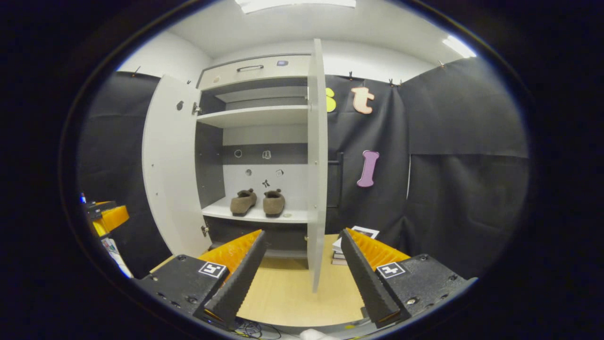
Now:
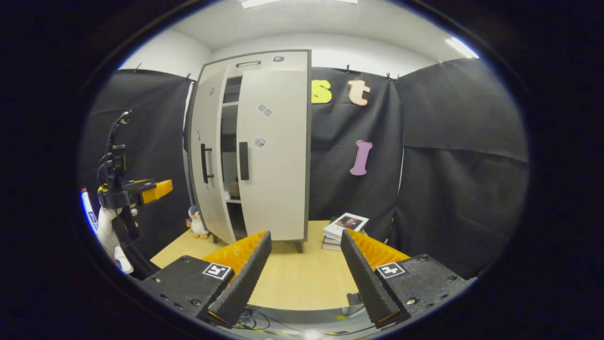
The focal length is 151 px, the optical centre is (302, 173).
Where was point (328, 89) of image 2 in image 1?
[332, 97]
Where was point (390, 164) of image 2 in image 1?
[397, 173]
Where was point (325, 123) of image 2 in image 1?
[330, 133]
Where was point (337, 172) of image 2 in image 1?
[344, 184]
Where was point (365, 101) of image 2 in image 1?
[370, 109]
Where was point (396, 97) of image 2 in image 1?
[400, 103]
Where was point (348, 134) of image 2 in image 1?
[354, 144]
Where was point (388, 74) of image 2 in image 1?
[390, 80]
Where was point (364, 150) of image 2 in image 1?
[371, 161]
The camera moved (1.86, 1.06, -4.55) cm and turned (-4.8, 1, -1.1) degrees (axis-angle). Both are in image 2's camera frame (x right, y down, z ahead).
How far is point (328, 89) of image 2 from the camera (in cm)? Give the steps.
Same point in image 1: (332, 97)
Lens distortion: too large to triangulate
Depth by eye ≈ 99.1 cm
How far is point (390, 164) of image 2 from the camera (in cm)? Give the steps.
Same point in image 1: (397, 173)
Lens distortion: too large to triangulate
Depth by eye ≈ 109.3 cm
